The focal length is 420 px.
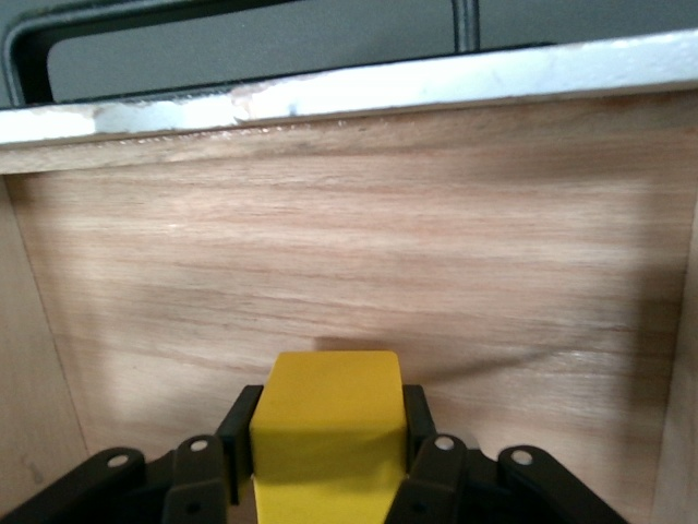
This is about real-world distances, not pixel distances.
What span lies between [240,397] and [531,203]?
0.411 ft

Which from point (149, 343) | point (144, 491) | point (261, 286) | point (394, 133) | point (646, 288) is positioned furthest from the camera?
point (149, 343)

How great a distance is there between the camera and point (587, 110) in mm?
112

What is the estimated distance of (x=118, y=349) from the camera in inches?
8.75

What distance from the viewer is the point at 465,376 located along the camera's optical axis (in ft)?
0.59

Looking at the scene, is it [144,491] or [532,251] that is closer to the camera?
[144,491]

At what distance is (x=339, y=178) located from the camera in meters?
0.17

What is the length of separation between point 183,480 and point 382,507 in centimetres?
6.4

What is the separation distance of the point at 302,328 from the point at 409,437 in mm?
77

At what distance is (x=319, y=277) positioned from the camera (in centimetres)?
18.1

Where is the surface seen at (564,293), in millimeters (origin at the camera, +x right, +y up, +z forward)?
(81, -11, 160)

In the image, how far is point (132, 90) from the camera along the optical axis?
0.29 meters

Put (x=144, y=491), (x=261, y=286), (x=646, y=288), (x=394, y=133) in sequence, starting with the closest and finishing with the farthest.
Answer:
(x=144, y=491)
(x=394, y=133)
(x=646, y=288)
(x=261, y=286)

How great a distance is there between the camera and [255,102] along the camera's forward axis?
0.11m

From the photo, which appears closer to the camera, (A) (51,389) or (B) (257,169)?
(B) (257,169)

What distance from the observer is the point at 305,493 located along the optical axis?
12.9cm

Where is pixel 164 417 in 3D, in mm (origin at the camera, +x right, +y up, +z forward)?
(-103, -85, 230)

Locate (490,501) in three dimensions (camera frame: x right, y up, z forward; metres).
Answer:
(0.034, -0.058, 0.102)

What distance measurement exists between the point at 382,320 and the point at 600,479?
11.9 centimetres

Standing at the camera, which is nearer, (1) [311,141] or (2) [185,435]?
(1) [311,141]

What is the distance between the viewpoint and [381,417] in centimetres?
12.7

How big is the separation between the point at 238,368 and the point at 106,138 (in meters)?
0.12

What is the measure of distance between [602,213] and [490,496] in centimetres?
10.4
